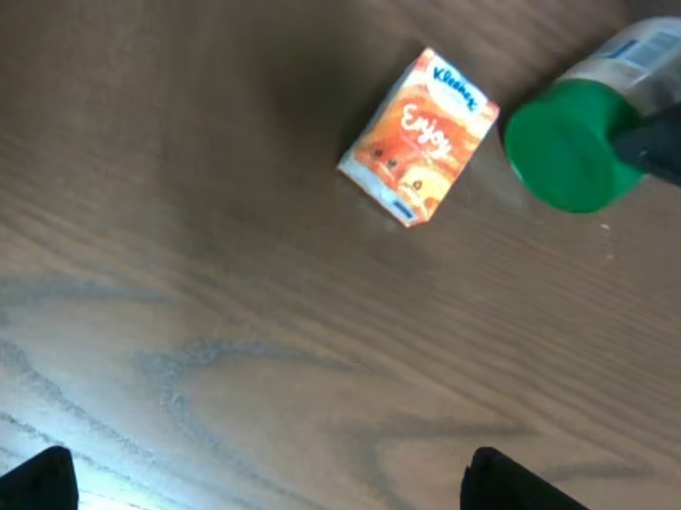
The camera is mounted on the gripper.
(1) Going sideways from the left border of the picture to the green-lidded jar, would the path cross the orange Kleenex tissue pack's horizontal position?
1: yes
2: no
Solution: 1
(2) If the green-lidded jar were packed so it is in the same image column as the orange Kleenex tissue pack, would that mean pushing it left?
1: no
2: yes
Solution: 2
